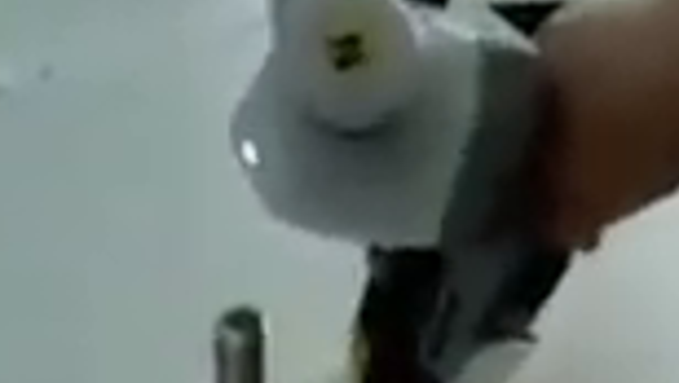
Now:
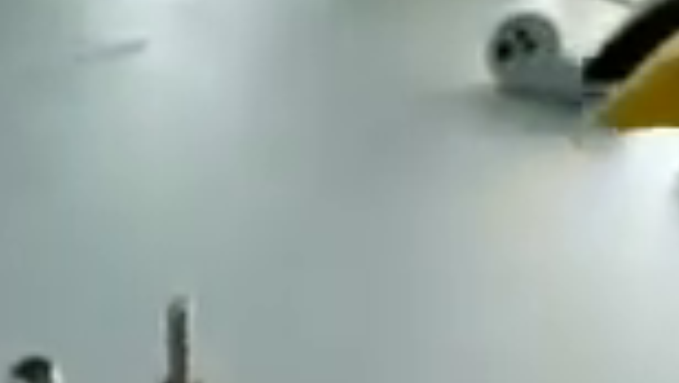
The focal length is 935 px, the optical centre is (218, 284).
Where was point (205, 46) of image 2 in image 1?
hidden
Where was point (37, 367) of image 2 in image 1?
[245, 317]
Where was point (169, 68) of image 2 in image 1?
hidden
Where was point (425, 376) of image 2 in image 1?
[609, 361]
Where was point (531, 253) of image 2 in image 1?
out of view
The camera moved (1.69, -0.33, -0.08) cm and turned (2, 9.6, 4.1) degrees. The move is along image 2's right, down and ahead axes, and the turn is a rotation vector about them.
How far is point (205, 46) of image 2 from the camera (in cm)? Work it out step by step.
In image 1: hidden, so can't triangulate
Estimated depth ≈ 77.2 cm
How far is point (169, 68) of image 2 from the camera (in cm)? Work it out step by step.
In image 1: hidden, so can't triangulate
Estimated depth ≈ 73.0 cm
